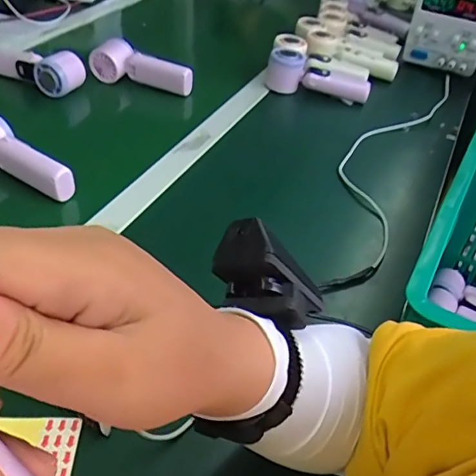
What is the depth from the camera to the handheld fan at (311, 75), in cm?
84.4
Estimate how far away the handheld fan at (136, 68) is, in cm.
81.4
